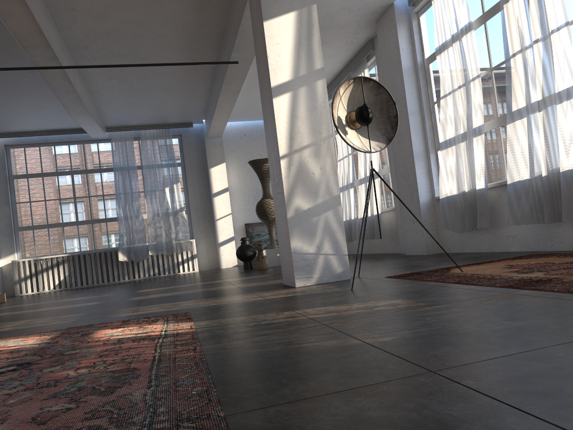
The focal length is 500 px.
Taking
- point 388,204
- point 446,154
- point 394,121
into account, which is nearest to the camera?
point 394,121

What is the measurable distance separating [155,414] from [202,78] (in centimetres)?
944

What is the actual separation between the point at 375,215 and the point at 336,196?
4.50 meters

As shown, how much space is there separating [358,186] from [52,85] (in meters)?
5.85

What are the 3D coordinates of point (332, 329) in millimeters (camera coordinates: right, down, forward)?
(119, 503, 2406)

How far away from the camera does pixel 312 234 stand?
5.00m

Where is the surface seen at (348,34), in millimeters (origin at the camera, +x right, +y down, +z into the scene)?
(715, -3375, 8742)

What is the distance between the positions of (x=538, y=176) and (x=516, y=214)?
49cm

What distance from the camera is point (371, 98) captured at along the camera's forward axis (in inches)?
189

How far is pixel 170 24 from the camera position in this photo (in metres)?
7.55

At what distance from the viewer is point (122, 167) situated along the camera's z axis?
12.8 meters

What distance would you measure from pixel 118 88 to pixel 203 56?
7.43ft

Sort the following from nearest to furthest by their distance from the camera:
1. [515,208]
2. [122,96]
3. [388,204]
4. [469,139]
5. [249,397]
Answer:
[249,397] < [515,208] < [469,139] < [388,204] < [122,96]

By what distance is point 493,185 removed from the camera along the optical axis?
6201 mm

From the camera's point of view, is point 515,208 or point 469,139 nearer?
point 515,208

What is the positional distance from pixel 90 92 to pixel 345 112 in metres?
7.28

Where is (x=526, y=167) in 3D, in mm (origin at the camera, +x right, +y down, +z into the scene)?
(2396, -637, 5430)

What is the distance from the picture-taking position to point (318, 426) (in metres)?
1.18

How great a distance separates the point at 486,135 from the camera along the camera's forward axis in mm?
6464

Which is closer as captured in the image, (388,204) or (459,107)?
(459,107)

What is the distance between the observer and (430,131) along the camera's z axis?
7680 millimetres

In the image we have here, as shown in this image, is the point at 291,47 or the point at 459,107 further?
the point at 459,107

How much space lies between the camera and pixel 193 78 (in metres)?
9.97
